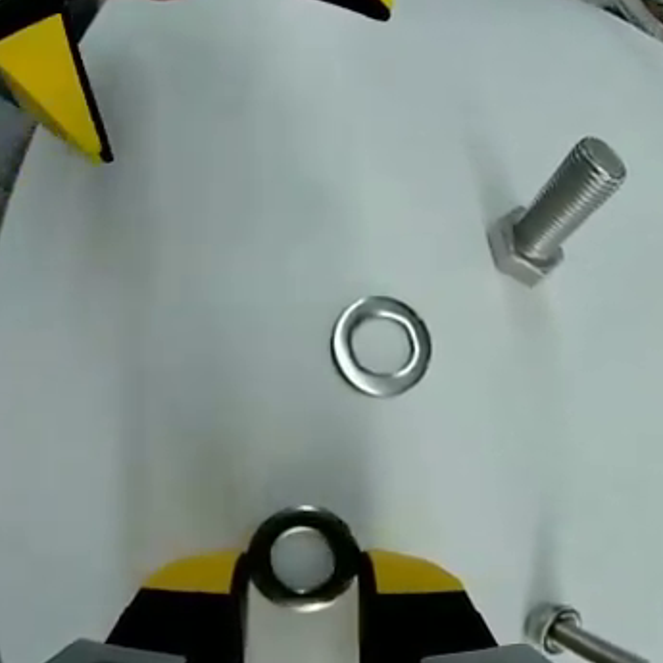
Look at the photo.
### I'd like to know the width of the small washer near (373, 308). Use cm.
Roughly 3.5 centimetres.

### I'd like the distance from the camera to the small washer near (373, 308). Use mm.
Around 142 millimetres.

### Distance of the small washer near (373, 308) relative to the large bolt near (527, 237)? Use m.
Estimated: 0.067 metres.

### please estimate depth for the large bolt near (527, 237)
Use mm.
Roughly 128 millimetres.

